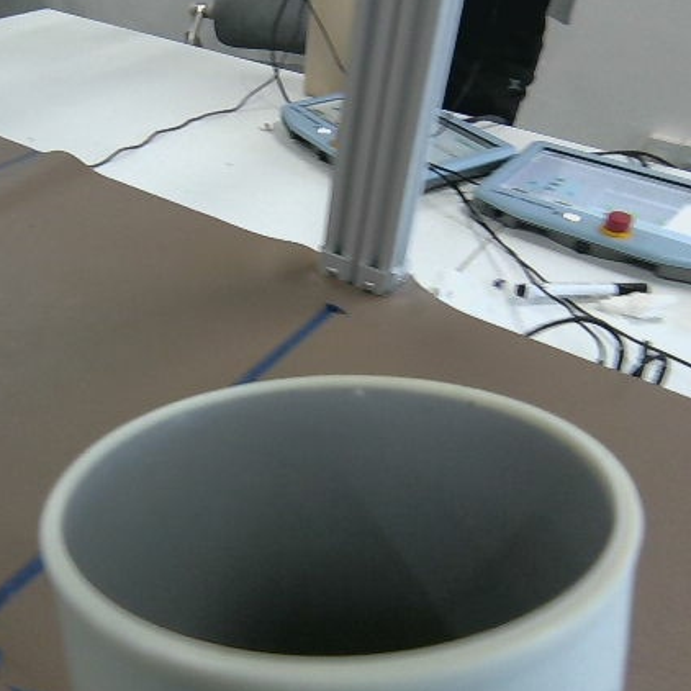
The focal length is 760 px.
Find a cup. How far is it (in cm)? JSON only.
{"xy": [318, 549], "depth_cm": 15.0}
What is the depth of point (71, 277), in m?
0.611
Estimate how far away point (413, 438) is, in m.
0.142
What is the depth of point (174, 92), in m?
1.268
